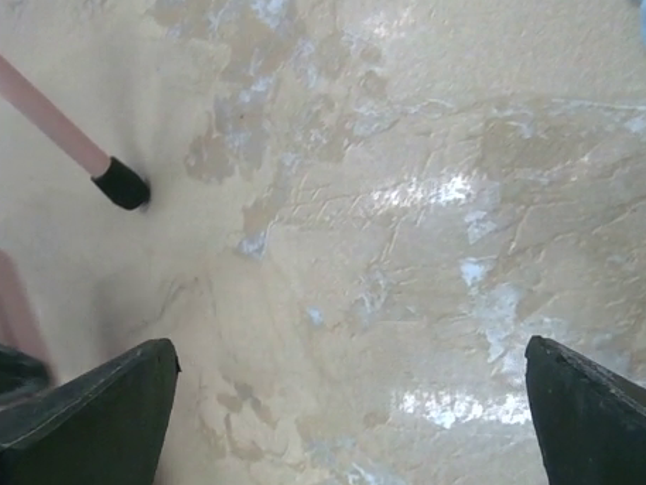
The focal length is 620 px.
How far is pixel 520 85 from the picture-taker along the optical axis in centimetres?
19.3

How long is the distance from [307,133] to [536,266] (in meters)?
0.112

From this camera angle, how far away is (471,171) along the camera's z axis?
0.205m

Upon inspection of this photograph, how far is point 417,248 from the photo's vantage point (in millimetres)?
220

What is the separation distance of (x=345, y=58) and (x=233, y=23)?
0.235ft

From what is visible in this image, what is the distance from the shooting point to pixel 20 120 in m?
0.444

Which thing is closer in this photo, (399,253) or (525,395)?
(525,395)

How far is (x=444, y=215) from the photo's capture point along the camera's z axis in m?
0.213

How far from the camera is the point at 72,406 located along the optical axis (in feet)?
0.325

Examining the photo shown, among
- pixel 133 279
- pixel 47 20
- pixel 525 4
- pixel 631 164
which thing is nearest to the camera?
pixel 631 164

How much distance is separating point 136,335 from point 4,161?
0.205 meters

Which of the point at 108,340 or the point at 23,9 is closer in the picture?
the point at 108,340

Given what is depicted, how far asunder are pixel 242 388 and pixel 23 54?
299mm

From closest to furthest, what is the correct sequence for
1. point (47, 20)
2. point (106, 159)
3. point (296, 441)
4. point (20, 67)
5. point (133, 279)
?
1. point (296, 441)
2. point (106, 159)
3. point (133, 279)
4. point (47, 20)
5. point (20, 67)

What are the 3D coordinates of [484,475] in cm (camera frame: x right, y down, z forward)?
(5.5, 8.0, 20.3)

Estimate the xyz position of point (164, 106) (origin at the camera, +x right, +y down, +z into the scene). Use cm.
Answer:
(-8.1, -6.9, 32.5)

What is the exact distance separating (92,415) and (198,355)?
21.2 centimetres

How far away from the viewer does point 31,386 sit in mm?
282

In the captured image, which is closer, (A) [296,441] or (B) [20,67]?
(A) [296,441]

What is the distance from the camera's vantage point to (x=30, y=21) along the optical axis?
0.428m

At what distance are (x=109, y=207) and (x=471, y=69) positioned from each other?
0.239 metres

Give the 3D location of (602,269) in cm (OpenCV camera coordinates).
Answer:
(8.2, 0.8, 17.6)

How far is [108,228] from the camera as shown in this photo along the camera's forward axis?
36.7 centimetres
